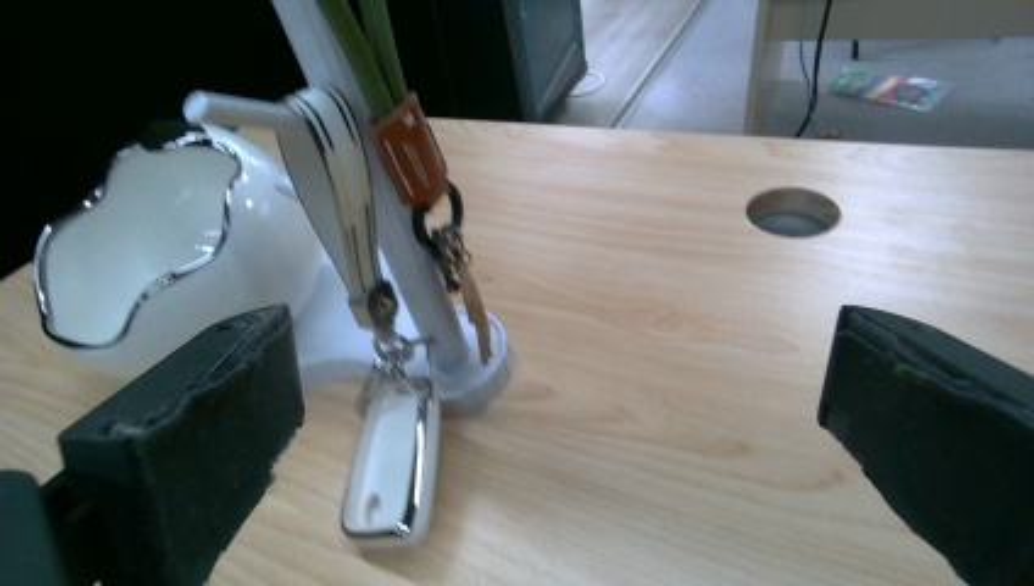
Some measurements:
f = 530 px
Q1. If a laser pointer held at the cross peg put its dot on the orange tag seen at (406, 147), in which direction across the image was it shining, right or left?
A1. Right.

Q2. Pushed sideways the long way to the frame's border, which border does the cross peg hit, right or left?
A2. Right.

